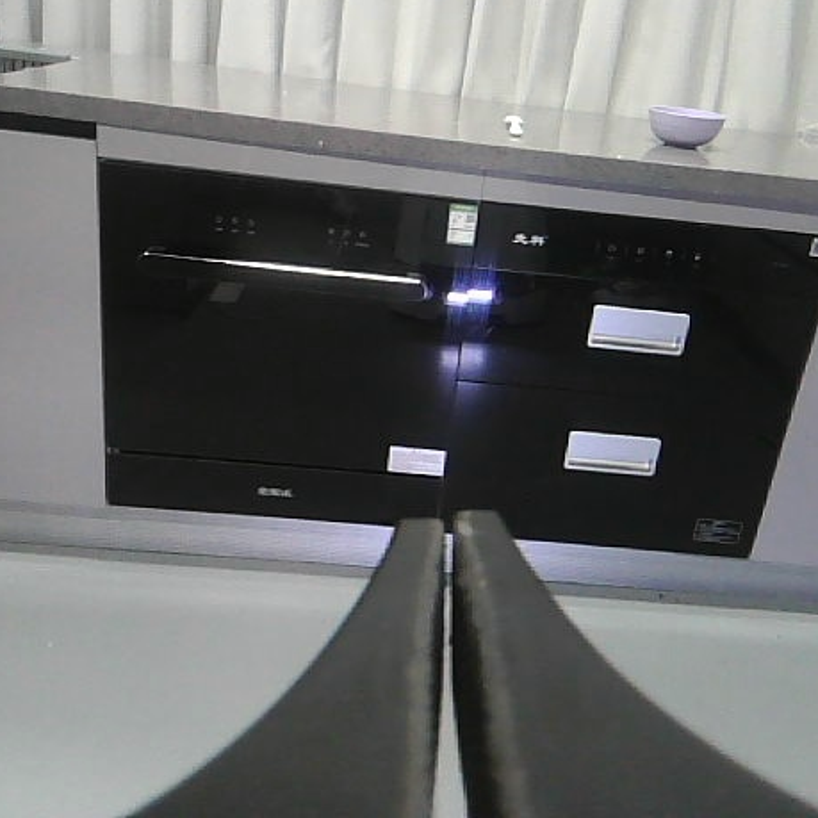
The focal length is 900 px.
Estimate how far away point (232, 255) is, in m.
1.415
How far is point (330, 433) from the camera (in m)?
1.543
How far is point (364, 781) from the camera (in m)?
0.064
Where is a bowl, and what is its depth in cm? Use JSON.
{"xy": [683, 127], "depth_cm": 149.9}
